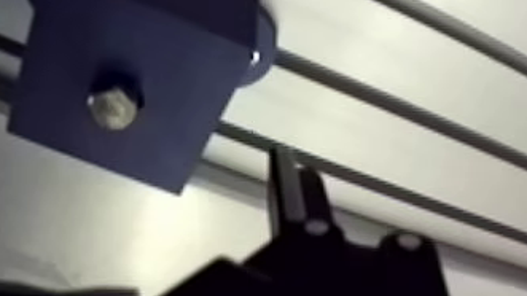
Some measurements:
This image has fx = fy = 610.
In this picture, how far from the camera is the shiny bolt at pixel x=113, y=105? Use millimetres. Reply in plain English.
The distance between the camera and the shiny bolt at pixel x=113, y=105 comes out to 207 mm.
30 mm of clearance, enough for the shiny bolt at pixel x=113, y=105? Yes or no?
yes
